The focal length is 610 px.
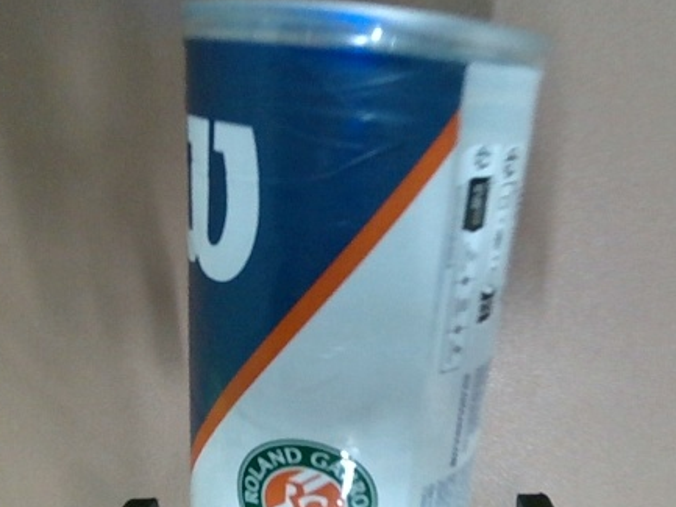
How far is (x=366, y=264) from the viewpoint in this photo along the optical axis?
0.365ft

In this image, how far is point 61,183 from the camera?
18.3 centimetres

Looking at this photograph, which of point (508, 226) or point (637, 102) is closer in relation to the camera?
point (508, 226)

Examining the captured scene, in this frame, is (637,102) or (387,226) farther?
(637,102)

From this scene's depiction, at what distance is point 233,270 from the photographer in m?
0.118

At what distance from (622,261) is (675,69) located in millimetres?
55

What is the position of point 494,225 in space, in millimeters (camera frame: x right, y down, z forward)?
(32, -6, 122)

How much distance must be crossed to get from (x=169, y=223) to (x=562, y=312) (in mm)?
122

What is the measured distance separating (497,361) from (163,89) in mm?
127

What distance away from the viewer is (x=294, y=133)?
0.350 feet

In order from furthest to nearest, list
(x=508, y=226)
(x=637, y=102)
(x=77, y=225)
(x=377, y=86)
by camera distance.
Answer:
(x=77, y=225), (x=637, y=102), (x=508, y=226), (x=377, y=86)

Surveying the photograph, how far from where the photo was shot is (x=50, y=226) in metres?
0.188

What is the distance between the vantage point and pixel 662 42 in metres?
0.158

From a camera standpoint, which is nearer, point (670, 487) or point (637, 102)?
point (637, 102)

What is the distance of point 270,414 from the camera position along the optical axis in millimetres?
121

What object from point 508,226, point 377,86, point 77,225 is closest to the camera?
point 377,86

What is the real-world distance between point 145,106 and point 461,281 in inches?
4.18

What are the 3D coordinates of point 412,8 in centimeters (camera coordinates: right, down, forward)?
(2.0, -6.4, 16.1)

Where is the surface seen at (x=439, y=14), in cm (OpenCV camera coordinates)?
(2.6, -6.1, 15.6)

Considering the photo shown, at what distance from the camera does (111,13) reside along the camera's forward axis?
16.8 centimetres

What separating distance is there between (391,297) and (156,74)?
3.98 inches

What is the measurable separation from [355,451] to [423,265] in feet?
0.132

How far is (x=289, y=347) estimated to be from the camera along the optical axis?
116 mm
